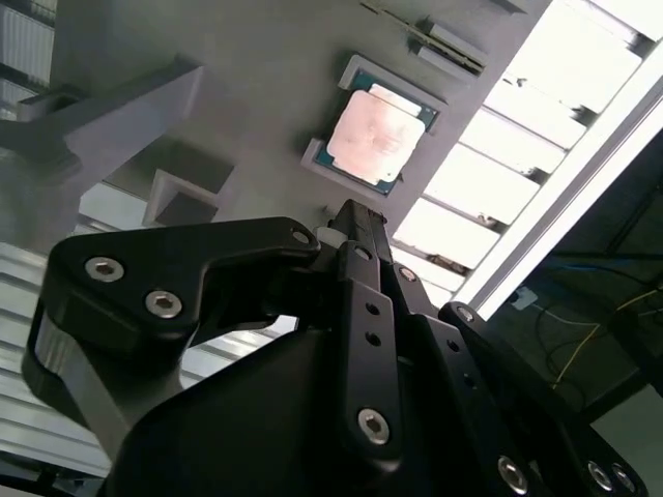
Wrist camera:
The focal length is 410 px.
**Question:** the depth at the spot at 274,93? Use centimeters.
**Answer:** 22.3 cm

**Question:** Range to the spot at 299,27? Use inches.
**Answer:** 8.1 in

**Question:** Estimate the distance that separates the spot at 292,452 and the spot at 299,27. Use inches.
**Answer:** 8.0 in

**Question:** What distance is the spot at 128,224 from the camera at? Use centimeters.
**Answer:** 27.9 cm

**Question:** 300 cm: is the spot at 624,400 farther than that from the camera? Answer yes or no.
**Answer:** no

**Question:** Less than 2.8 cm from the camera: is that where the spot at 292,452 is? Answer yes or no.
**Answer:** no

